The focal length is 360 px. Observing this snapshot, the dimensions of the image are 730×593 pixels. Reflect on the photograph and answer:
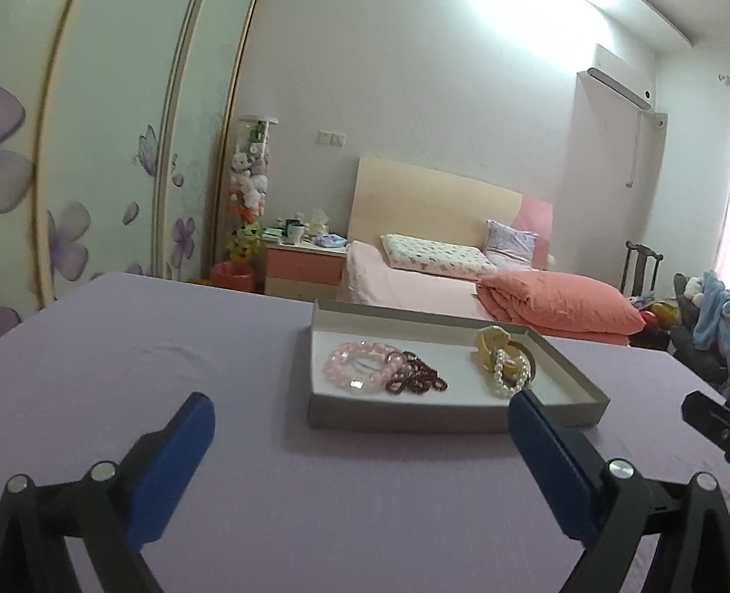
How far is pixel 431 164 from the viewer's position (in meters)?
2.25

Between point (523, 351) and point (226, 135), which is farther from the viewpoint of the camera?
point (226, 135)

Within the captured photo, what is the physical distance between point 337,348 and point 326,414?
0.401 feet

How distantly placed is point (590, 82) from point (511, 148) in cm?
105.9

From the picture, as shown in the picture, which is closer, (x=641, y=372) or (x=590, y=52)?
(x=641, y=372)

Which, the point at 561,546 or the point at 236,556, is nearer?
the point at 236,556

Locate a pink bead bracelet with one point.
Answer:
[358, 363]

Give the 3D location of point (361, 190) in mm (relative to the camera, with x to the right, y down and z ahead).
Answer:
(-23, -675, 2201)

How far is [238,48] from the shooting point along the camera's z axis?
176.9cm

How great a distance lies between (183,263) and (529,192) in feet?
7.71

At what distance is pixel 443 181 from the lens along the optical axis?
2241 mm

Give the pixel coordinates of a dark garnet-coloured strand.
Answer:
(420, 380)

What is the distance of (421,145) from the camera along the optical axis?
86.72 inches

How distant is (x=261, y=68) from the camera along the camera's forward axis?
1914mm

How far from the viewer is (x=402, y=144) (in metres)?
2.19

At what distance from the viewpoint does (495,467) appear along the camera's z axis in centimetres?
26.2

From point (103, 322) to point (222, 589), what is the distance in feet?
1.15

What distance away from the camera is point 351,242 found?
2.25 meters

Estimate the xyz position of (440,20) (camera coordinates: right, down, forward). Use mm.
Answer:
(531, -1917, 1892)
